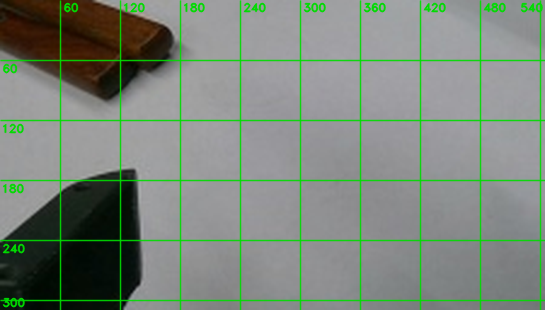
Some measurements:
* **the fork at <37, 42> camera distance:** 187 mm
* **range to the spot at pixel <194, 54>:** 188 mm
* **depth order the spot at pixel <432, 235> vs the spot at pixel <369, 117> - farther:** the spot at pixel <369, 117>
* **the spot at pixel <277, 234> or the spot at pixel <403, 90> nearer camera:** the spot at pixel <277, 234>
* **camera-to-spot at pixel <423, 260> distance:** 129 mm
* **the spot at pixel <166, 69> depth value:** 185 mm
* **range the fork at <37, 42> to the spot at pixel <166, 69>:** 46 mm
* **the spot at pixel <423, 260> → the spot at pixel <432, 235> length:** 7 mm
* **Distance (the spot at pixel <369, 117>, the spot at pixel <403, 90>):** 16 mm
